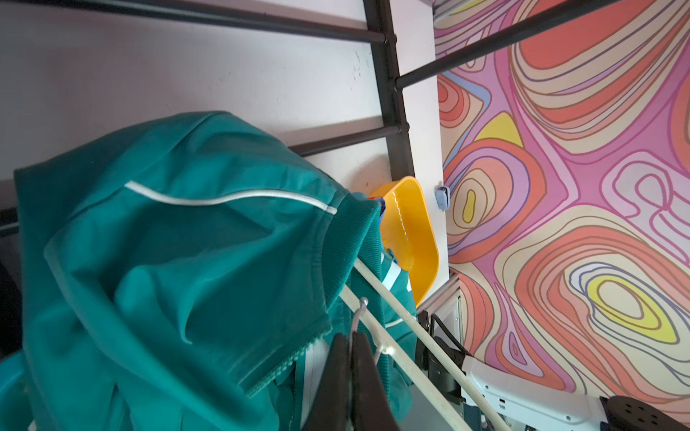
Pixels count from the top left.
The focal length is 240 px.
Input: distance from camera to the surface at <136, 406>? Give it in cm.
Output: 13.8 cm.
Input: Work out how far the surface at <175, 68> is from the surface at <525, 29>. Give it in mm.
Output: 447 mm.
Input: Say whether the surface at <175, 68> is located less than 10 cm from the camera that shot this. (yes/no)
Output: No.
